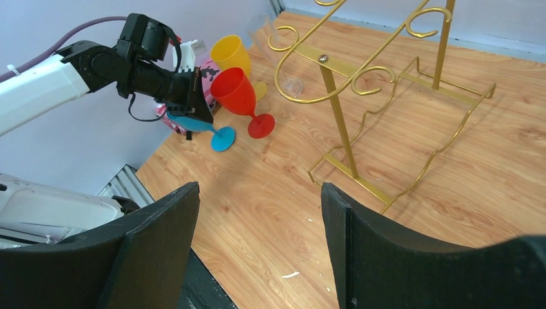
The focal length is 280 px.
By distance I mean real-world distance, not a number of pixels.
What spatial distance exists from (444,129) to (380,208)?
196mm

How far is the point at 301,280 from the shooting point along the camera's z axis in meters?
0.49

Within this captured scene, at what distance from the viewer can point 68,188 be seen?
76.5 centimetres

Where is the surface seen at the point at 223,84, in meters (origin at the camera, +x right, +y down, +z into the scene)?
(-0.103, -0.151, 0.605)

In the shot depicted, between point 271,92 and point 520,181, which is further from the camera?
point 271,92

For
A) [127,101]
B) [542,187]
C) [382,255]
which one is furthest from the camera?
[127,101]

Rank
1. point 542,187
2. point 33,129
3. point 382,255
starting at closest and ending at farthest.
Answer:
point 382,255 < point 542,187 < point 33,129

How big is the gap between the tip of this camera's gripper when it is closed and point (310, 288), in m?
0.40

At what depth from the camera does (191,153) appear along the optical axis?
759mm

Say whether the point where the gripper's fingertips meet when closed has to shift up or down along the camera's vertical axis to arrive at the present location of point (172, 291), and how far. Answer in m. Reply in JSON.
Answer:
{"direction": "down", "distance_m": 0.035}

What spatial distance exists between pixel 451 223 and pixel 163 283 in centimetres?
47.8

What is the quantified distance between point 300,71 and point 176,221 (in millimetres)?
691

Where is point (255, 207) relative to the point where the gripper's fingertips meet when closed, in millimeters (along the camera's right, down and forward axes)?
(-25, 98, 447)

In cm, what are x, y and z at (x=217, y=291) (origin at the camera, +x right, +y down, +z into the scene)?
(-10.4, 27.1, 53.9)

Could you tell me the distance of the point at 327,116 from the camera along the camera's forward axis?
639 millimetres

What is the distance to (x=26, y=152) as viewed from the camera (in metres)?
0.66

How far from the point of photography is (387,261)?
64 millimetres

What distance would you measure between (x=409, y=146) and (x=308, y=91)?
283mm

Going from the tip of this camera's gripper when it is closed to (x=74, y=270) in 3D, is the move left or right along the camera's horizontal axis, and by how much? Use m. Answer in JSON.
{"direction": "left", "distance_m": 0.033}

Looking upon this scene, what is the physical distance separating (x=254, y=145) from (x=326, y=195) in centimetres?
55.7

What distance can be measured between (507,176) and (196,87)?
0.57 meters

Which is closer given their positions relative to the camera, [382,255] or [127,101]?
[382,255]

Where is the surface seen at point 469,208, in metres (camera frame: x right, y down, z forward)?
(0.320, 0.089, 0.439)

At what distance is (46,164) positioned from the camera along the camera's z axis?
699 millimetres

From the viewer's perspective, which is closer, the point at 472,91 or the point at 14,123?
the point at 14,123

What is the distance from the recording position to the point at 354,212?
9.8 cm

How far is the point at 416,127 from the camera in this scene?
0.54 metres
